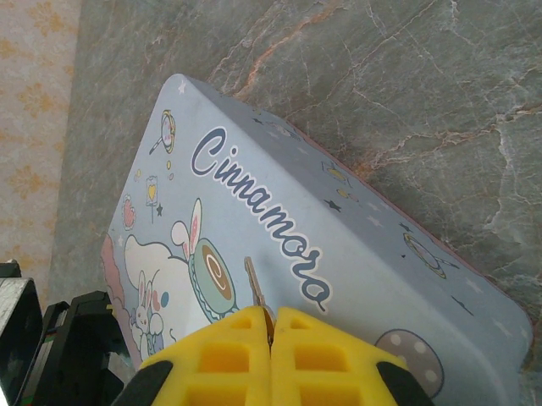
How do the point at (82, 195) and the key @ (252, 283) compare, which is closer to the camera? For the point at (82, 195) versus the key @ (252, 283), closer to the camera is the key @ (252, 283).
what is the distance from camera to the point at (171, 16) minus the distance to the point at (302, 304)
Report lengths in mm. Relative to the point at (302, 304), the point at (171, 16) is further back by 227 millimetres.
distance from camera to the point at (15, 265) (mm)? From the lens, the point at (15, 265) is about 156 millimetres away.
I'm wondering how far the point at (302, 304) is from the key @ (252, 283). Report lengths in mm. The key @ (252, 283) and the point at (302, 304) sit about 19 millimetres from each other.
